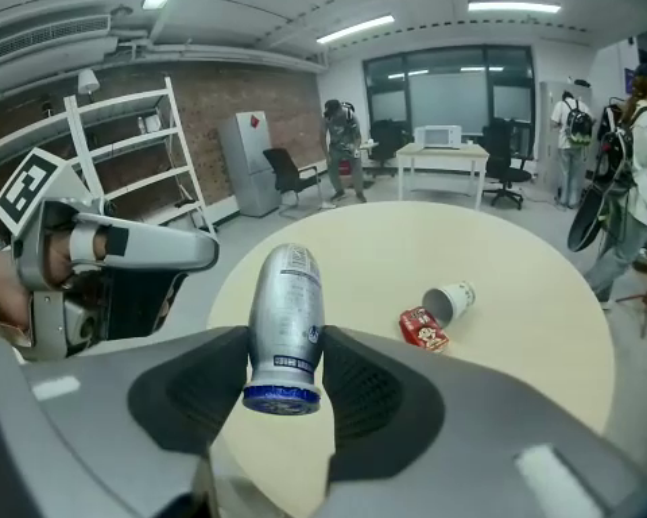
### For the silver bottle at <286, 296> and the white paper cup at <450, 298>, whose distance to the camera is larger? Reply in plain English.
The white paper cup is deeper.

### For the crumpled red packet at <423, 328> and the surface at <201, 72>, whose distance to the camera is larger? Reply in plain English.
The surface at <201, 72> is deeper.

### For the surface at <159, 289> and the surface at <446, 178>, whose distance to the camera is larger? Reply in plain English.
The surface at <446, 178> is deeper.

